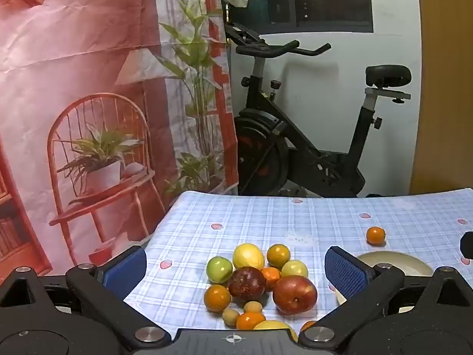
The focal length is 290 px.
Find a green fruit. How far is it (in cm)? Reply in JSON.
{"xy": [219, 269], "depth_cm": 42.6}
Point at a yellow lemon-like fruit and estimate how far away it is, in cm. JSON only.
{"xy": [247, 255], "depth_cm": 43.5}
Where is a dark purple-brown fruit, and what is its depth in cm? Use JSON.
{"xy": [247, 283], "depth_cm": 37.2}
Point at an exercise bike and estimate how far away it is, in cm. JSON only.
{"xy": [266, 159], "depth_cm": 136.9}
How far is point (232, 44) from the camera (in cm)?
121.3
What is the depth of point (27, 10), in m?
0.487
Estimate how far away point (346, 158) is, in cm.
113.6
